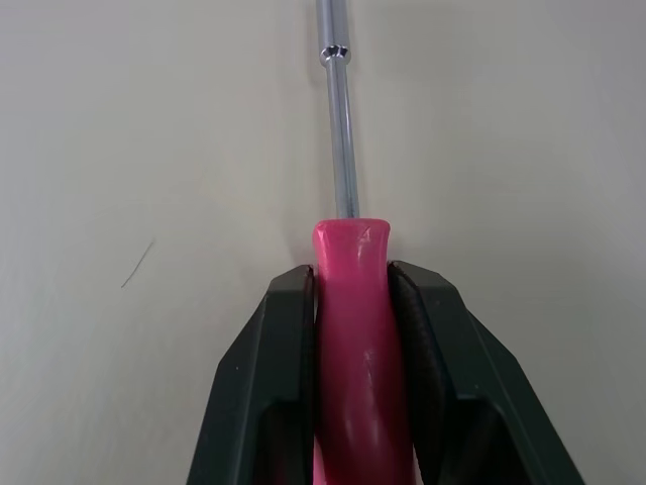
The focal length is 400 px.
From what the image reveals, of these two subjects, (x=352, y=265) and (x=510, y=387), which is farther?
(x=352, y=265)

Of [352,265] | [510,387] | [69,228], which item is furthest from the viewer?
[69,228]

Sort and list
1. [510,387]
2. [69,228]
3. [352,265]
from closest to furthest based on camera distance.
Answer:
[510,387] < [352,265] < [69,228]

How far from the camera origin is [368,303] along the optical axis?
3.30 inches

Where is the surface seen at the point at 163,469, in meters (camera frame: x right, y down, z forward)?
(-0.034, 0.048, 0.084)

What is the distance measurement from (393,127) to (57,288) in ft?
0.34

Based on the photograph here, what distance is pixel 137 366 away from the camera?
0.09 meters

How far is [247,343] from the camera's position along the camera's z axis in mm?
67

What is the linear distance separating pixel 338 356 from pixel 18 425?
7.7cm

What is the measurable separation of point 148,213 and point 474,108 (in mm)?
99

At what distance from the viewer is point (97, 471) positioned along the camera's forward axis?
8.6cm

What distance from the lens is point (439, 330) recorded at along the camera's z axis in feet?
0.22

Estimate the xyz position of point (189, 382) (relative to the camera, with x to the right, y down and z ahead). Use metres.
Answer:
(-0.031, 0.032, 0.091)

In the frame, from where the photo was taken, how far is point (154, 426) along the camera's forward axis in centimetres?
8.8

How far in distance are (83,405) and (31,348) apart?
0.02 m

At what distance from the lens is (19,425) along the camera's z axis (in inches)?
3.59

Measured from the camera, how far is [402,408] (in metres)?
0.07

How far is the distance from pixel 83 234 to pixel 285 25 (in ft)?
0.29

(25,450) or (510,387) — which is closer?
(510,387)

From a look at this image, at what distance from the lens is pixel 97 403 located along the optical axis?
0.09m

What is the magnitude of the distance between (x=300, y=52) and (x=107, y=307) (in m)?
0.09

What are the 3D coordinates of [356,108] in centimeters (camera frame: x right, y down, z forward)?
(1.0, -4.1, 12.0)

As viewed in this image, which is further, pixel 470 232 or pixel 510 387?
pixel 470 232
